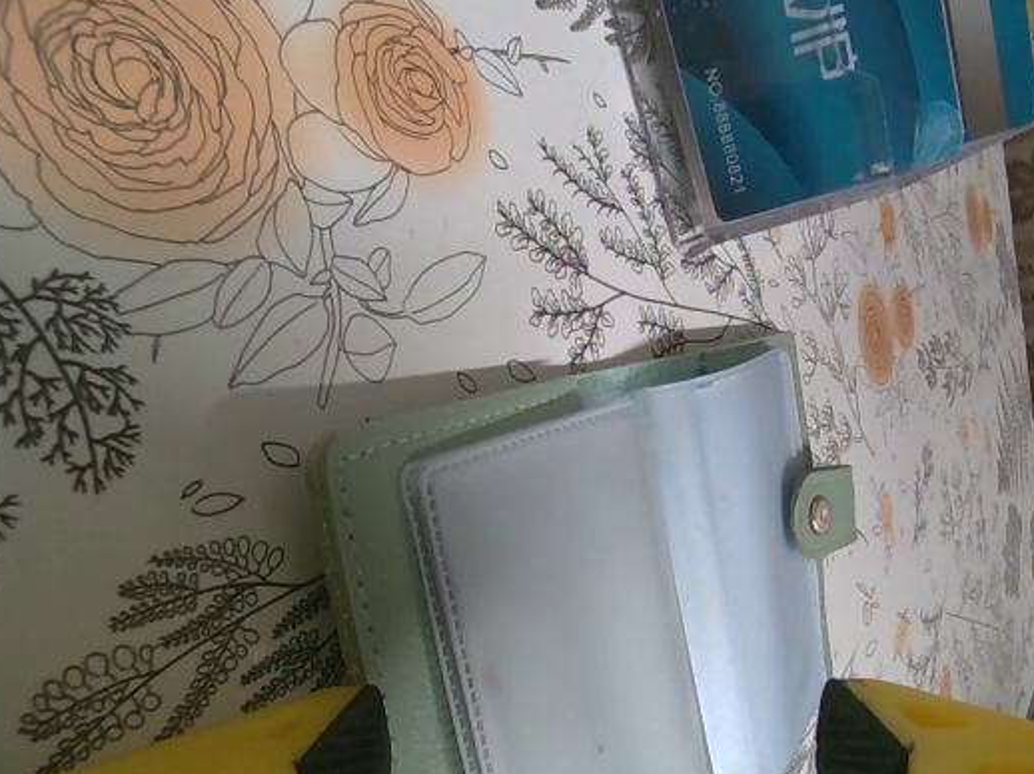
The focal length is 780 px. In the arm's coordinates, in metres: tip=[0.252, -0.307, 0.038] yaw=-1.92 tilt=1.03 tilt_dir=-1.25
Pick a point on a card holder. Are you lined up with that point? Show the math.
Card holder: pixel (625, 605)
Spot straight below the gripper: (471, 693)
Error right in the picture ≈ 0.035 m
Error up in the picture ≈ 0.009 m
Picture right, in the arm's axes = (cos(yaw), sin(yaw)) = (cos(-1.92), sin(-1.92)) = (-0.342, -0.940)
Picture up, in the arm's axes = (-sin(yaw), cos(yaw)) = (0.940, -0.342)
Move = error right × picture right + error up × picture up = 0.035 × (-0.342, -0.940) + 0.009 × (0.940, -0.342) = (-0.004, -0.036) m
Goal = tip + move = (0.252, -0.307) + (-0.004, -0.036) = (0.248, -0.343) m
Distance to move = √((-0.004)² + (-0.036)²) = 0.036 m
Lined up (within 0.02 m)? 0.036 ≥ 0.02, so no
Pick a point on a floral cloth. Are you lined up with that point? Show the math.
Floral cloth: pixel (274, 200)
Spot straight below the gripper: (471, 693)
Error right in the picture ≈ -0.026 m
Error up in the picture ≈ 0.065 m
Picture right, in the arm's axes = (cos(yaw), sin(yaw)) = (cos(-1.92), sin(-1.92)) = (-0.342, -0.940)
Picture up, in the arm's axes = (-sin(yaw), cos(yaw)) = (0.940, -0.342)
Move = error right × picture right + error up × picture up = -0.026 × (-0.342, -0.940) + 0.065 × (0.940, -0.342) = (0.070, 0.002) m
Goal = tip + move = (0.252, -0.307) + (0.070, 0.002) = (0.322, -0.305) m
Distance to move = √(0.070² + 0.002²) = 0.070 m
Lined up (within 0.02 m)? 0.070 ≥ 0.02, so no
